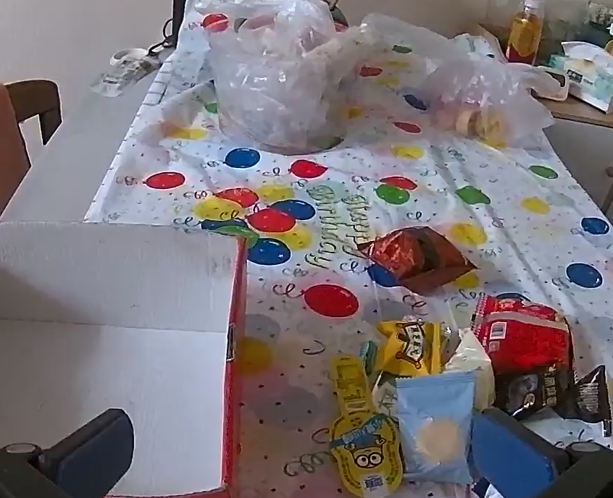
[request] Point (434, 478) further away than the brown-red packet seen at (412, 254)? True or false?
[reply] false
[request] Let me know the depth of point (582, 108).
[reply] approx. 98.8 cm
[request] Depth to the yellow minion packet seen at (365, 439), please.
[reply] approx. 38.0 cm
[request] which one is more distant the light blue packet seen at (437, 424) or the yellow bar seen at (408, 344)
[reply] the yellow bar
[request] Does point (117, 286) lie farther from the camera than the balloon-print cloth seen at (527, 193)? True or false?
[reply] false
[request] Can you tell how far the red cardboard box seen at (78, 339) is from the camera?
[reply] approx. 43.9 cm
